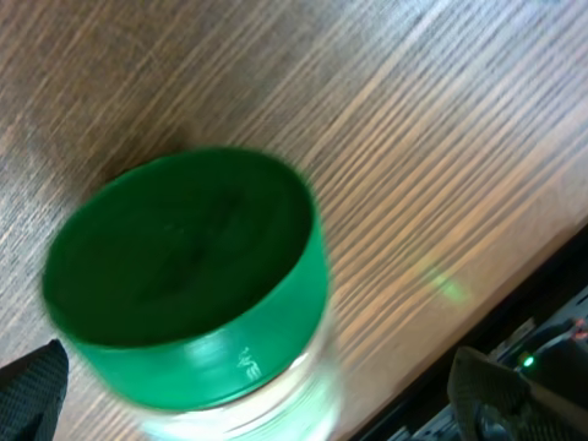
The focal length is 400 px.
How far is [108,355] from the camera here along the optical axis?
7.6 centimetres

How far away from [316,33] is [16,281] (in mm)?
118

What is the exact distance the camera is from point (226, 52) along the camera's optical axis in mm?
107

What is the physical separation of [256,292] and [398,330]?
0.634ft

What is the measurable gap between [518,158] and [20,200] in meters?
0.210

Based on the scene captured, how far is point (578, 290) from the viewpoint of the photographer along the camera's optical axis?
0.273m

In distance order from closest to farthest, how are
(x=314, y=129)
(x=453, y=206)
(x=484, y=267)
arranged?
(x=314, y=129)
(x=453, y=206)
(x=484, y=267)

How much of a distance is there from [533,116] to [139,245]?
0.595 ft

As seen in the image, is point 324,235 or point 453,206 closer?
point 324,235

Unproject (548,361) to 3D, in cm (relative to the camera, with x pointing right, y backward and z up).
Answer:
(16.4, -27.2, -9.2)

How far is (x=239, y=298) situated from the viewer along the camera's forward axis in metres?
0.079

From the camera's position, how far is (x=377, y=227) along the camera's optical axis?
182 millimetres

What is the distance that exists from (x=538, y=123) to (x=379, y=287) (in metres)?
0.106

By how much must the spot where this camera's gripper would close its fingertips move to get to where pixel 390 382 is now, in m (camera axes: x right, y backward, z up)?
(0.078, -0.200, -0.083)

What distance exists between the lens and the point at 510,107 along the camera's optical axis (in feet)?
0.578

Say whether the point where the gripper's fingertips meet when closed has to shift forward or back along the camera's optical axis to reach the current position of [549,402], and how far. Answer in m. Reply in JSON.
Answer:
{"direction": "back", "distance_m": 0.024}

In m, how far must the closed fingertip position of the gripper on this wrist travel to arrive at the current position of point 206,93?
0.074

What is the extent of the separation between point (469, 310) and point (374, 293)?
105mm

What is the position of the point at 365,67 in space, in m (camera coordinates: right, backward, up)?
(0.023, -0.131, 0.050)

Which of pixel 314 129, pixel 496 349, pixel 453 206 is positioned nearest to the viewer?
pixel 314 129

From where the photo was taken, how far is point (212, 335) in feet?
0.246

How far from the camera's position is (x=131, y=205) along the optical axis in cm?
9.9

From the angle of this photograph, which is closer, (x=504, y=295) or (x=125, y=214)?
(x=125, y=214)

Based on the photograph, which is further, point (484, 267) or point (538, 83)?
point (484, 267)

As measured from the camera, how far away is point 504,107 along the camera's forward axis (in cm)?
17.4

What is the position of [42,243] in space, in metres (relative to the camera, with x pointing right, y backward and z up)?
(-0.076, -0.113, -0.007)

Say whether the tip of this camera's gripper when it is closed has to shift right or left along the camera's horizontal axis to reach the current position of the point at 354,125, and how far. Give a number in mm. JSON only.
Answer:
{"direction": "right", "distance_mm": 30}
